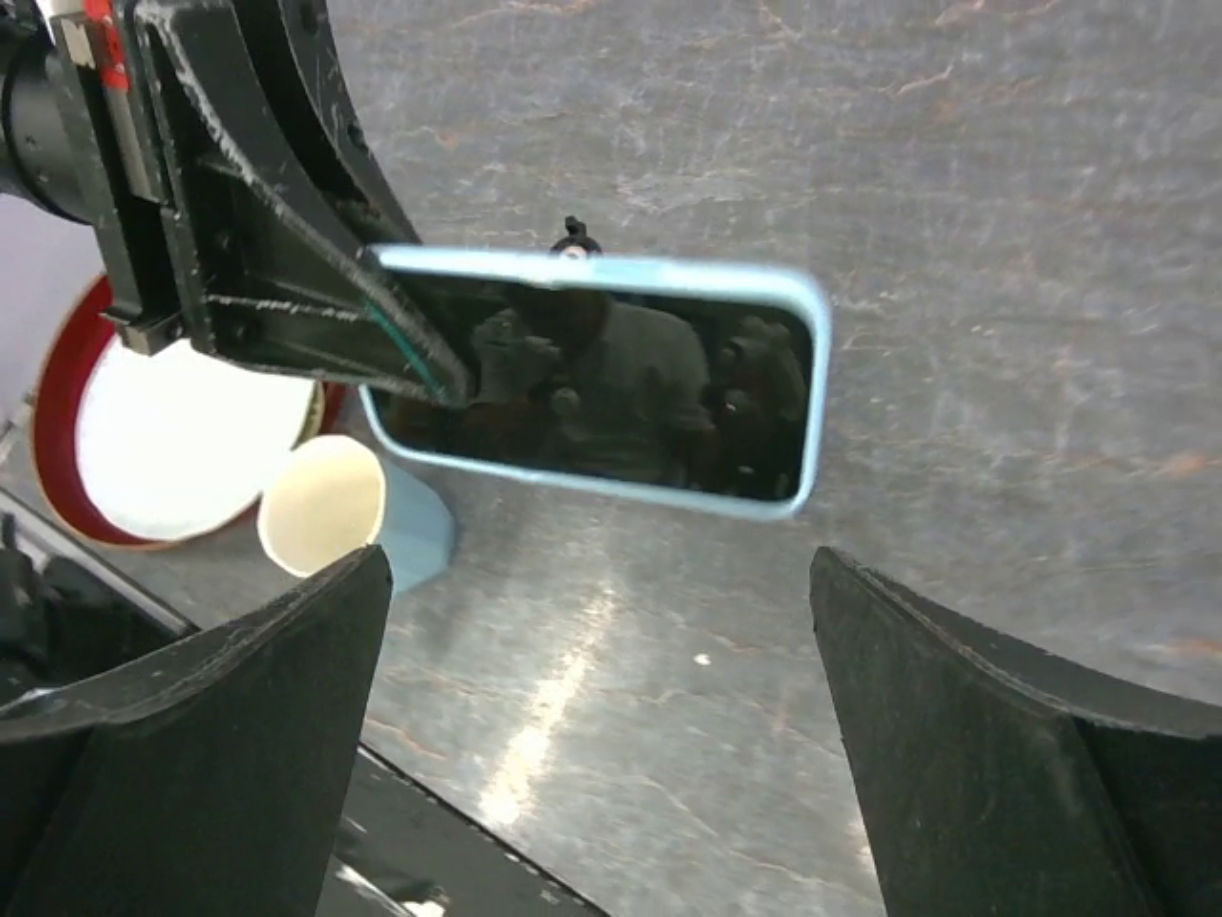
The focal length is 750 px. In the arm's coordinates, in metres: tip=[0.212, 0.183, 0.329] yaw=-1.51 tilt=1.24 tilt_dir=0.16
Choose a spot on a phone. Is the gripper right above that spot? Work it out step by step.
Phone: pixel (655, 381)
Going straight down, the gripper lands at: (756, 677)
Gap right in the image: about 0.005 m (as if seen from straight overhead; perspective puts the point's pixel left of the landing spot)
Gap up in the image: about 0.060 m
Image right, in the arm's axes = (cos(yaw), sin(yaw)) = (cos(-1.51), sin(-1.51)) = (0.061, -0.998)
Image up, in the arm's axes = (-sin(yaw), cos(yaw)) = (0.998, 0.061)
Move = gap right * image right + gap up * image up = 0.005 * (0.061, -0.998) + 0.060 * (0.998, 0.061) = (0.060, -0.001) m
Target = tip + move = (0.212, 0.183) + (0.060, -0.001) = (0.272, 0.182) m
Distance to move = sqrt(0.060^2 + (-0.001)^2) = 0.060 m
Lined up (within 0.02 m)? 0.060 >= 0.02, so no
